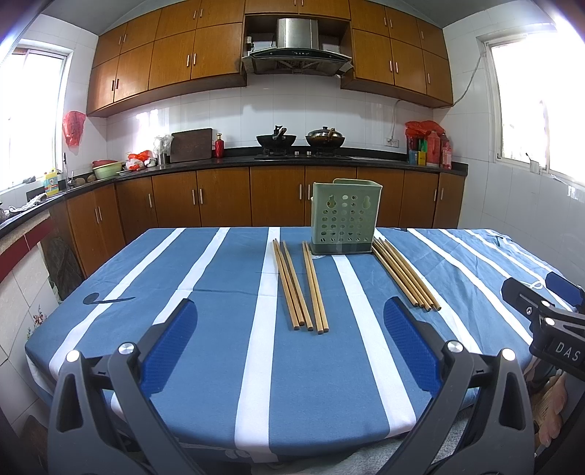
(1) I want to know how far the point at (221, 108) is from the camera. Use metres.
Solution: roughly 1.78 m
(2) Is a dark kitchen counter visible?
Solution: yes
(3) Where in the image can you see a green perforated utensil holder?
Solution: (342, 219)
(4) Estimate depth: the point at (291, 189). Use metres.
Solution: roughly 1.57 m
